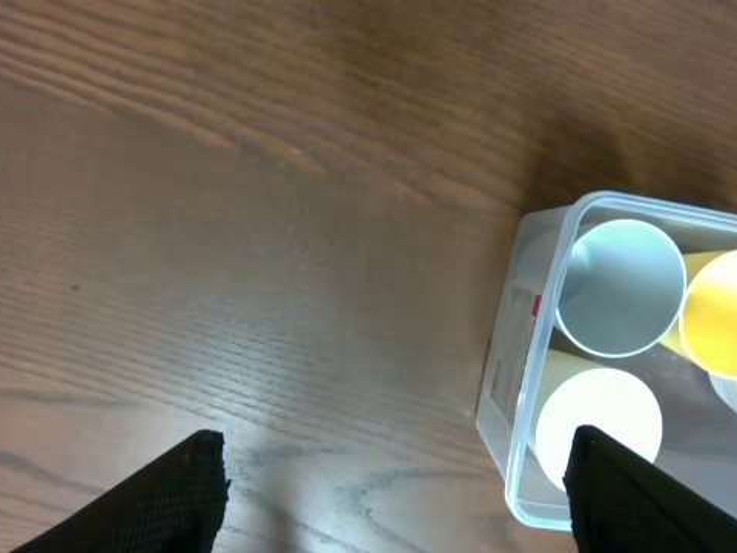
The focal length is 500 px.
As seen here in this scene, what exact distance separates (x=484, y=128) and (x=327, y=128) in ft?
0.35

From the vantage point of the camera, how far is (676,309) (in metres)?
0.27

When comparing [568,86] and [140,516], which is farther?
[568,86]

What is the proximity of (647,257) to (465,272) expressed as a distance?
115mm

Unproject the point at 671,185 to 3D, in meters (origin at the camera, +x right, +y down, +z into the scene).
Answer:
(0.222, -0.067, 0.355)

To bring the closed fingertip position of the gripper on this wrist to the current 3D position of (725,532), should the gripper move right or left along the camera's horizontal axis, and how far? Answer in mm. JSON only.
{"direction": "right", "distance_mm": 39}

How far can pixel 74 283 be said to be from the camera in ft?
1.07

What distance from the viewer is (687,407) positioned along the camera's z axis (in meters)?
0.38

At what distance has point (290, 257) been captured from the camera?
0.34 m

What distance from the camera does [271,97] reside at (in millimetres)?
323

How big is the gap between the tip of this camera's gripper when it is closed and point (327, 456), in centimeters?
28.0

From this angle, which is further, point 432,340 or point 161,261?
point 432,340

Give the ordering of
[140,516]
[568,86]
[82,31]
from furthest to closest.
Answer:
[568,86] → [82,31] → [140,516]

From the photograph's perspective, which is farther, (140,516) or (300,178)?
(300,178)

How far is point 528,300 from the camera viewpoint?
0.949ft

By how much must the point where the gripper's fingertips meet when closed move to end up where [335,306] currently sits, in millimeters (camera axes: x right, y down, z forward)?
(-25, -13, 248)

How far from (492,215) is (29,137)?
30.0 centimetres

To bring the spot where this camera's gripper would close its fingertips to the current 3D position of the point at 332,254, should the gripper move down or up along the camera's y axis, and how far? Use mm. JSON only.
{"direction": "up", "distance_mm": 49}

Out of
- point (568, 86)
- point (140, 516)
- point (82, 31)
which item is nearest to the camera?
point (140, 516)

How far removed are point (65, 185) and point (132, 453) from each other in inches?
7.18

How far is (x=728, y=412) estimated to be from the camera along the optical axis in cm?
38.3

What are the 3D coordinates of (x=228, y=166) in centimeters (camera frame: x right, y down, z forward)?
(-9.0, -7.1, 32.5)

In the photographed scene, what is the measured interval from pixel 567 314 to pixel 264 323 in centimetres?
20.7

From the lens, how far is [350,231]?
338mm

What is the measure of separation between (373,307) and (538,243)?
0.12 m

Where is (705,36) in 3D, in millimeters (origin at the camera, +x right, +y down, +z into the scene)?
(241, -172, 344)

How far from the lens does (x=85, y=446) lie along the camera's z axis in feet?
1.11
